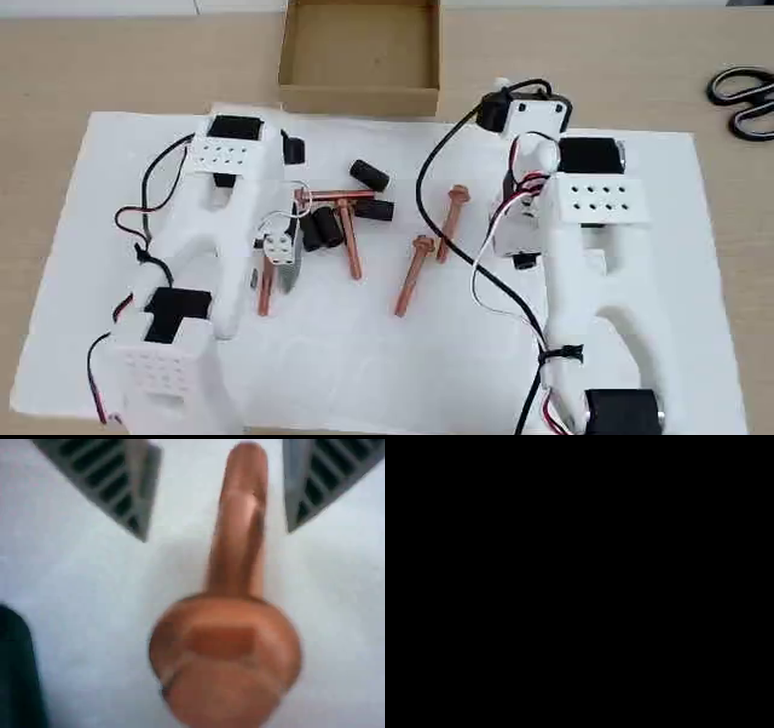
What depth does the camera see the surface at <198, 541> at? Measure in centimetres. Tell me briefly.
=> Around 12.2 cm.
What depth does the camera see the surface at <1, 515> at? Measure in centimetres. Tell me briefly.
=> Around 11.8 cm.
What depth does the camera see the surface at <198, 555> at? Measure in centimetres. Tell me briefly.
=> Around 12.8 cm.
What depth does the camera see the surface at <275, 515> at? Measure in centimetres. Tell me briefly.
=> Around 11.1 cm.
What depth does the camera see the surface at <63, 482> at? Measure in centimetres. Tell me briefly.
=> Around 10.7 cm.
